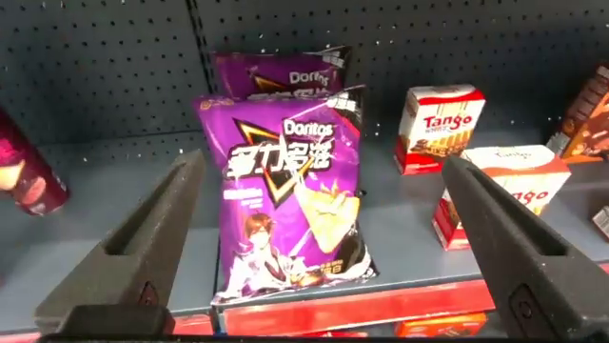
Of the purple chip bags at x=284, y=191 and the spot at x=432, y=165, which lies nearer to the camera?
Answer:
I'd say the purple chip bags at x=284, y=191.
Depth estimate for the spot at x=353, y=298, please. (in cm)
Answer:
About 37.3 centimetres.
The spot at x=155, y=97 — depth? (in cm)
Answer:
Maybe 49.8 centimetres.
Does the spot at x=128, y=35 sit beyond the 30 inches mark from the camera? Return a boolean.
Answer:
False
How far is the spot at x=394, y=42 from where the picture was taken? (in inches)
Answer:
18.5 inches from the camera.
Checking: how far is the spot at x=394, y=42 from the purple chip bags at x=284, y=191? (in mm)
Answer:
Just about 300 millimetres.
